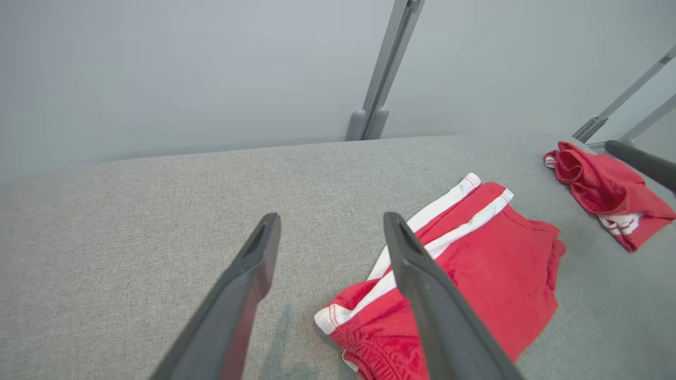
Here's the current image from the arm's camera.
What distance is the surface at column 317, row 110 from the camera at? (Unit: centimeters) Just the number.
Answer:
65
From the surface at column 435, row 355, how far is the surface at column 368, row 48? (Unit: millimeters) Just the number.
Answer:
627
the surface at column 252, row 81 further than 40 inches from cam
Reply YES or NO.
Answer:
NO.
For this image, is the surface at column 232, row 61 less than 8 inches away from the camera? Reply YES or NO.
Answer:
NO.
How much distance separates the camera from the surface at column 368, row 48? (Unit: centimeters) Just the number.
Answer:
56
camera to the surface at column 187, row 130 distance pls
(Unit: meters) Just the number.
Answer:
0.59
